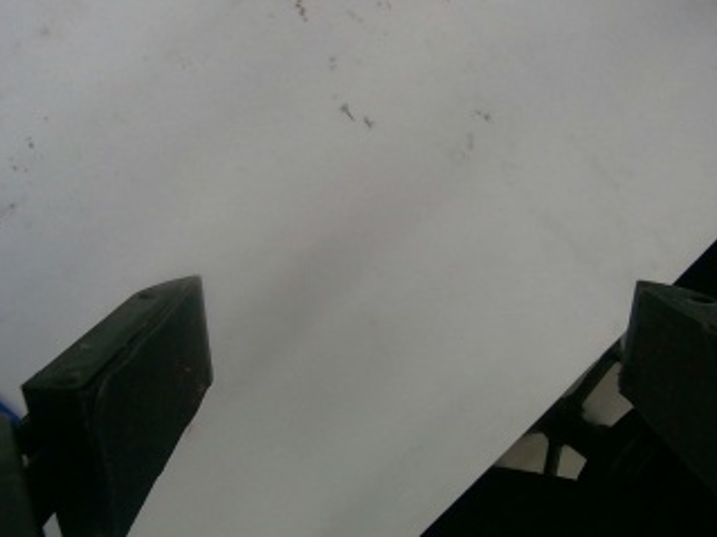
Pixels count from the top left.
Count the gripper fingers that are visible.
There are two gripper fingers visible.
Work out how far the white sheet located at <338, 223> is from the camera's viewpoint. I need it in centimetres.
about 23.9 centimeters
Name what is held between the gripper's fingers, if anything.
Nothing
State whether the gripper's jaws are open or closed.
The gripper's jaws are open.
